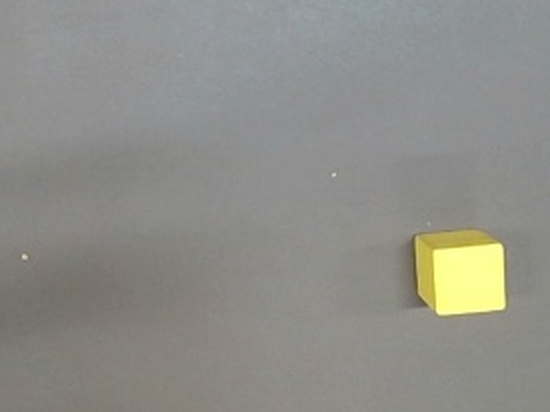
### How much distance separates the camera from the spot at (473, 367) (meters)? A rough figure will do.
Close to 0.64 meters.

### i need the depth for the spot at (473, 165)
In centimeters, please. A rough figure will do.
About 61 centimeters from the camera.

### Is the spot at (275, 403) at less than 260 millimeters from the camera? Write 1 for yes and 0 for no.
0

